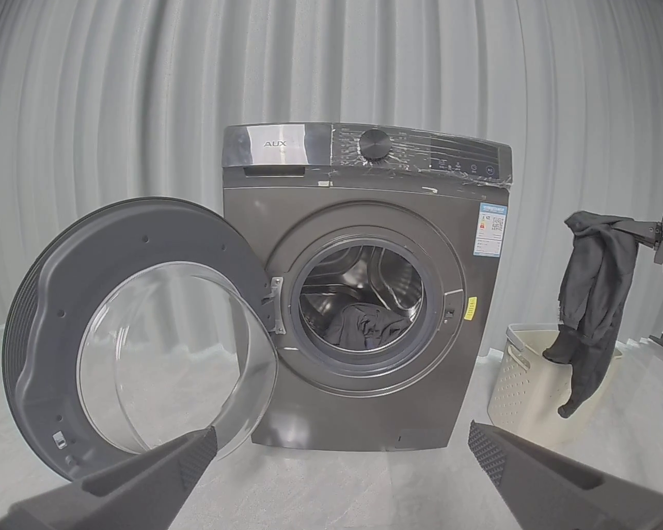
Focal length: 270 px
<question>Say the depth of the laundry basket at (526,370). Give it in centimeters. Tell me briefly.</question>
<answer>61.8 cm, roughly.</answer>
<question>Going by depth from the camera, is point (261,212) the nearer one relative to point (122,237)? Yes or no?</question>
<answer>No</answer>
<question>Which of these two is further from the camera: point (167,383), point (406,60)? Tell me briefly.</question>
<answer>Point (406,60) sits farther back.</answer>
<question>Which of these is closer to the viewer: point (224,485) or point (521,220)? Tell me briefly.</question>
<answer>It looks like point (224,485) is nearer.</answer>
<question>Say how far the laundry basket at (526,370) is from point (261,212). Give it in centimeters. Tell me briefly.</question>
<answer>Estimated: 80.7 cm.</answer>
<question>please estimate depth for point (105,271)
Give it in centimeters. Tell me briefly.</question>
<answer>Somewhere near 24.8 cm.</answer>
